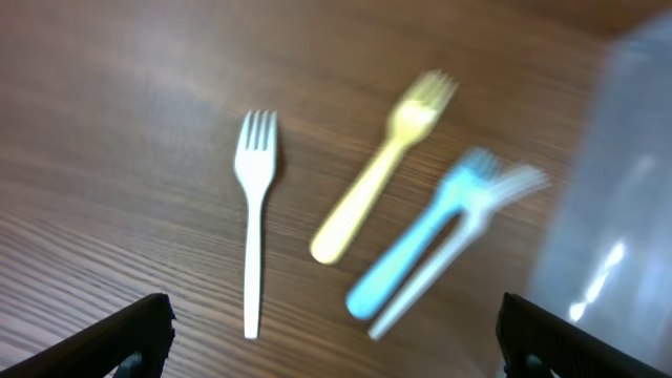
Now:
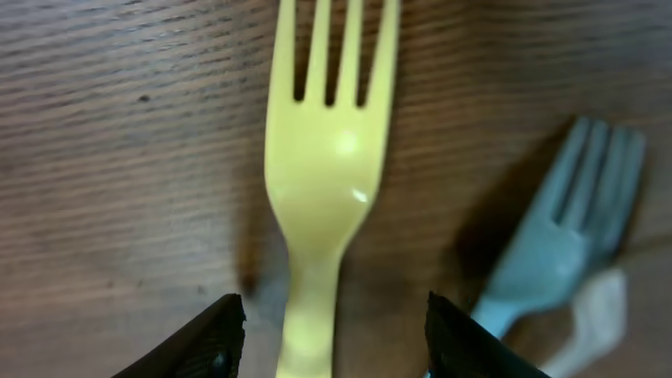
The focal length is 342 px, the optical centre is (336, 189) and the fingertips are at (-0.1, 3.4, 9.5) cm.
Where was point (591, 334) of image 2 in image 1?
[476, 219]
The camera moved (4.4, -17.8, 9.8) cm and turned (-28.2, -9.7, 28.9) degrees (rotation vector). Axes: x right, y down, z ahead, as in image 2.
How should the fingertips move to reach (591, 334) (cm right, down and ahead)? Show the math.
In image 1: (476, 219)
Lens distortion: small
With the camera's turn undone = (476, 219) rotated by (28.2, 9.7, -28.9) degrees = (523, -68)
Parallax in y = -68 − 334 = -402 px
Pixels from centre = -68 − 189 = -257 px
Depth = (focal length × move down − pixels from centre × move ahead) / parallax = (342 × (-17.8) − (-257) × 9.8) / (-402) = (-6087.6 − (-2518.6)) / (-402) = -3569 / (-402) = 8.9 cm
Right of the camera = (x − centre x) × depth / focal length = (591 − 336) × 8.9 / 342 = 6.6 cm
Down from the camera = (y − centre y) × depth / focal length = (334 − 189) × 8.9 / 342 = 3.8 cm
Offset = (right, down, depth) − fingertips = (6.6, 3.8, 8.9) − (-0.1, 3.4, 9.5) = (6.7, 0.4, -0.6) cm
Between the fingers? no
